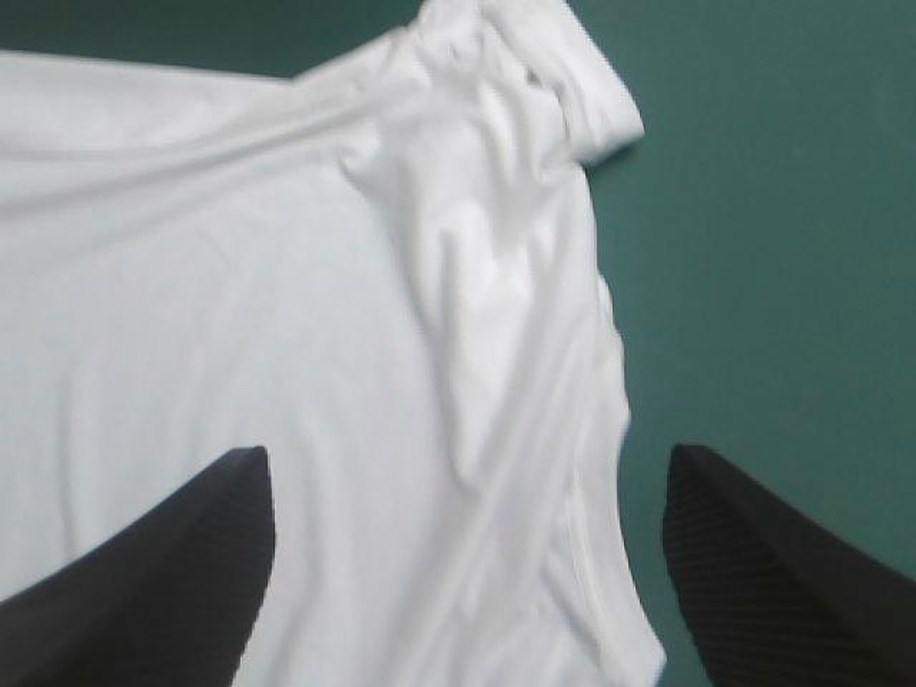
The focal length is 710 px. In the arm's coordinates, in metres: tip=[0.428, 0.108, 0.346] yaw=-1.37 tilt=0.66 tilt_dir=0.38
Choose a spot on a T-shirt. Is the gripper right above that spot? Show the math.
T-shirt: pixel (329, 265)
Where the gripper would land: (524, 513)
Gap right in the image ≈ -0.110 m
Gap up in the image ≈ 0.137 m
Image right, in the arm's axes = (cos(yaw), sin(yaw)) = (cos(-1.37), sin(-1.37)) = (0.199, -0.980)
Image up, in the arm's axes = (-sin(yaw), cos(yaw)) = (0.980, 0.199)
Move = gap right * image right + gap up * image up = -0.110 * (0.199, -0.980) + 0.137 * (0.980, 0.199) = (0.112, 0.135) m
Target = tip + move = (0.428, 0.108) + (0.112, 0.135) = (0.540, 0.243) m
Distance to move = sqrt(0.112^2 + 0.135^2) = 0.175 m
Lined up (within 0.02 m)? 0.175 >= 0.02, so no
